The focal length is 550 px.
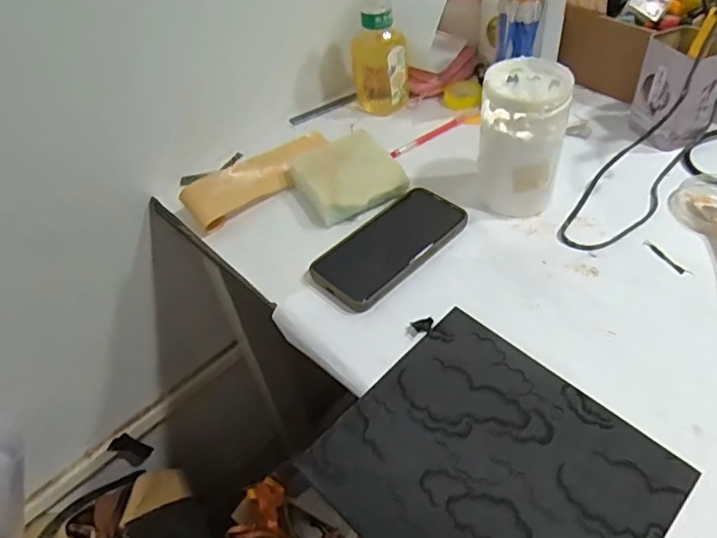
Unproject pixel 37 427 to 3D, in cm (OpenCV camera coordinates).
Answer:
(-38.8, 19.1, 70.5)

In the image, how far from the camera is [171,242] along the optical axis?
72.5 centimetres

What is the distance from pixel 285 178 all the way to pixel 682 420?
1.520 feet

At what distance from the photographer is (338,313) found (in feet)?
1.688

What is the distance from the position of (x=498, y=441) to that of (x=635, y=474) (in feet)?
0.317

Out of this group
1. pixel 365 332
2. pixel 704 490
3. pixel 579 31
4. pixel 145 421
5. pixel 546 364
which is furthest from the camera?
pixel 145 421

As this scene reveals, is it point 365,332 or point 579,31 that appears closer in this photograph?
point 365,332

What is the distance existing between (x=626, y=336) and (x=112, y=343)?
0.612 meters

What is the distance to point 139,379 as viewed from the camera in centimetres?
81.1

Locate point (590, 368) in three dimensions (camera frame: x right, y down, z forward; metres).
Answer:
(0.190, 0.081, 0.446)

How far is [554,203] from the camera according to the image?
1.912 ft

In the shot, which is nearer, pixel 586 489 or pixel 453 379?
pixel 586 489

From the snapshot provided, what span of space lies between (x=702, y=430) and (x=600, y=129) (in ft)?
1.295

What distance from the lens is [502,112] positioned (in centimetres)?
49.8

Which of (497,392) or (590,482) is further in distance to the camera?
(497,392)

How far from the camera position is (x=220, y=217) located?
609 mm

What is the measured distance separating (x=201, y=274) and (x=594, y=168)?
53.5 centimetres

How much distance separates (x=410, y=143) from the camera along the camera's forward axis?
684 millimetres

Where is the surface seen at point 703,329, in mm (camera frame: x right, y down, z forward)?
(295, 52, 459)

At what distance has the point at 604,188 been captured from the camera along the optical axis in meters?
0.588

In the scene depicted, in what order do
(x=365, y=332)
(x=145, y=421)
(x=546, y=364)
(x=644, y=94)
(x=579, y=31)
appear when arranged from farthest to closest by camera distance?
(x=145, y=421), (x=579, y=31), (x=644, y=94), (x=365, y=332), (x=546, y=364)

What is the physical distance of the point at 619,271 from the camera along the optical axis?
0.511m

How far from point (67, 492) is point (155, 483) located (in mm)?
117
